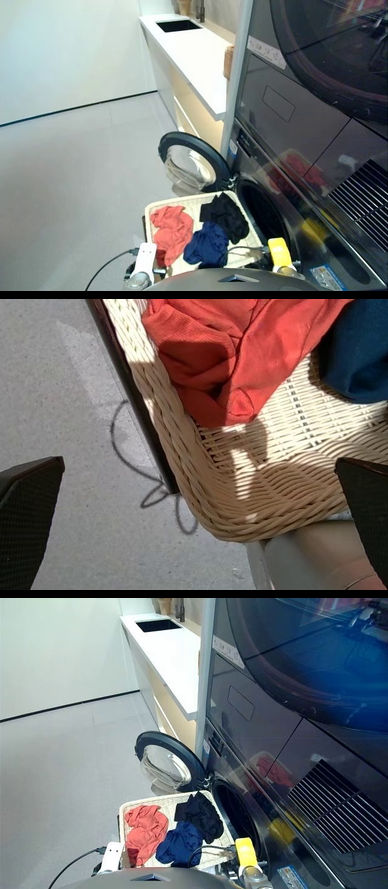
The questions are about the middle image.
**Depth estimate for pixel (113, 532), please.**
62.0 cm.

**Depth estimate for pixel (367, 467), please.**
9.7 cm.

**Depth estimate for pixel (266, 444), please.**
26.1 cm.

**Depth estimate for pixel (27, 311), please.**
57.6 cm.

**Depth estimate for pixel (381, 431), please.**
27.4 cm.

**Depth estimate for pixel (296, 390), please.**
26.8 cm.

